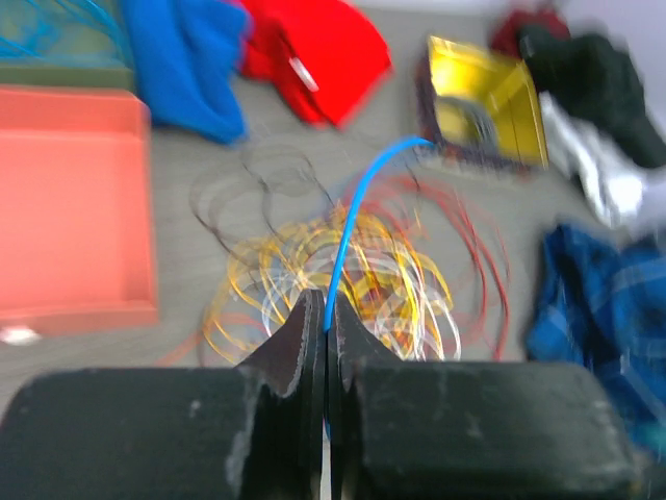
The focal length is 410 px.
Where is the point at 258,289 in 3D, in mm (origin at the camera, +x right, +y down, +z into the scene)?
(-72, 35, 390)

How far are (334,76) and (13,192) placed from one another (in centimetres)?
34.5

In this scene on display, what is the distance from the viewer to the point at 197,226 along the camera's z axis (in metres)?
0.397

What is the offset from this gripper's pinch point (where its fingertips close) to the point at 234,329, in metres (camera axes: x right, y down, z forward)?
(-0.087, 0.052, 0.222)

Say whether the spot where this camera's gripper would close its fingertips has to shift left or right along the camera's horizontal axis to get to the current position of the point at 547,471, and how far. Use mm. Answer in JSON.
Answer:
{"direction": "right", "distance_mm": 19}

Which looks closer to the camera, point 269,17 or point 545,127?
point 269,17

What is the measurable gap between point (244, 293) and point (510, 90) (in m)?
0.495

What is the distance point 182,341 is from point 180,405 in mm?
349

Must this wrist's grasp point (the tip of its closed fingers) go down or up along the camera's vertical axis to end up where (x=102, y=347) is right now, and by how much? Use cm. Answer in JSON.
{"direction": "down", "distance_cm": 6.0}

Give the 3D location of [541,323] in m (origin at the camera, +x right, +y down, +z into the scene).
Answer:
(0.235, 0.081, 0.460)

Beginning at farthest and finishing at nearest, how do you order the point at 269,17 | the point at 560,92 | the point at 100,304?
the point at 560,92, the point at 269,17, the point at 100,304

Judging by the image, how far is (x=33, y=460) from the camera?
1.16 inches

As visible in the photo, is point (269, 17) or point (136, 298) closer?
point (136, 298)

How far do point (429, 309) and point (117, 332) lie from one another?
300 mm

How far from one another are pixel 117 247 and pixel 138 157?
97 millimetres

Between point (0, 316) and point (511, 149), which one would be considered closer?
point (0, 316)

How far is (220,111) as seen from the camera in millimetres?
413

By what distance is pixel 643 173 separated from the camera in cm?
52.1

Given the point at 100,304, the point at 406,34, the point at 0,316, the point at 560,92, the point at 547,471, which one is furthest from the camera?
the point at 406,34

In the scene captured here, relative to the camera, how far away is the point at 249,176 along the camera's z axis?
436mm

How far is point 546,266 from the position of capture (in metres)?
0.507

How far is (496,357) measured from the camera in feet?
1.476

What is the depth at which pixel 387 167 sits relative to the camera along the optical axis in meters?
0.504

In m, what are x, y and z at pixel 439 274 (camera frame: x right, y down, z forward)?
(0.121, 0.026, 0.467)

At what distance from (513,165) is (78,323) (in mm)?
497

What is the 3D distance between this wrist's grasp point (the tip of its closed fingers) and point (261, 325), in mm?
245

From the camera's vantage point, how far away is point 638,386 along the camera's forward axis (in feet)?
1.381
